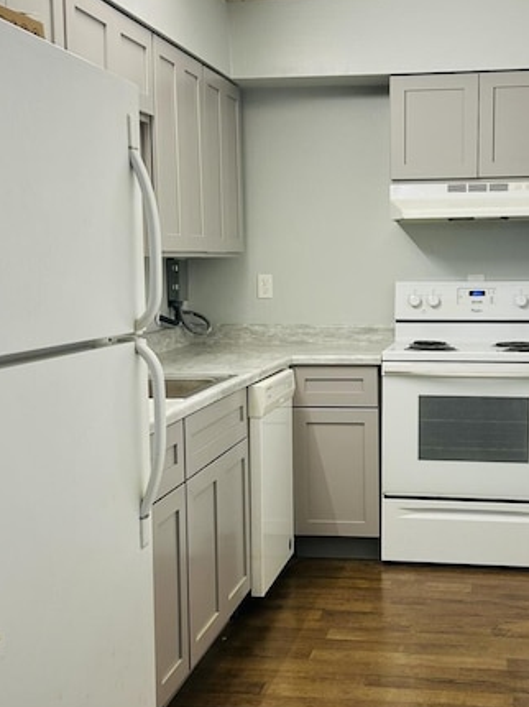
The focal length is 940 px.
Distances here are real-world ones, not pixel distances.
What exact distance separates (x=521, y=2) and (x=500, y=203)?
2.87ft

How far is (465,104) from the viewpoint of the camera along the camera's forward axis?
4.09 m

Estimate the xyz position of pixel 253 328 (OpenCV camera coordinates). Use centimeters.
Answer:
(-5, -13, 473)

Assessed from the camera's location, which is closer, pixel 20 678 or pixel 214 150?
pixel 20 678

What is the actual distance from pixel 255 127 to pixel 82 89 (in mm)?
3143

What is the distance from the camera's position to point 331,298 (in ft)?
15.3

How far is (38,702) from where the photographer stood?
1.50 meters

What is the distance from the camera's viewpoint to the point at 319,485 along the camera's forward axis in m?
4.19

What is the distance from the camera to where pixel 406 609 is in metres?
3.56

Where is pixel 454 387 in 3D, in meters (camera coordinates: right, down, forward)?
(0.81, 0.14, 3.95)

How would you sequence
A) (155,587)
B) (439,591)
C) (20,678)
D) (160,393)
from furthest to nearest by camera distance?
(439,591) → (155,587) → (160,393) → (20,678)

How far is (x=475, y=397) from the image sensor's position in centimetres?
394

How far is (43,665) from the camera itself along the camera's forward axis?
1.51 metres

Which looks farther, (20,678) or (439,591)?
(439,591)

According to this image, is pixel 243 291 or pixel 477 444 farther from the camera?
pixel 243 291

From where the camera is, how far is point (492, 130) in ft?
13.3

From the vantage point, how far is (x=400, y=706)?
2.75 meters

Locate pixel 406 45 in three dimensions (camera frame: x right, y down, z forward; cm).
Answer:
(64, -137, 418)

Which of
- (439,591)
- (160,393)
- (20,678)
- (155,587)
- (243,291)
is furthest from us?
(243,291)

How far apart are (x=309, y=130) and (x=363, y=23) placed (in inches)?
23.9

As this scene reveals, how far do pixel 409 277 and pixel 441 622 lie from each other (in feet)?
5.90

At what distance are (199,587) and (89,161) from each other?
5.34ft

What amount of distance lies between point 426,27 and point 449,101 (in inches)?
13.8
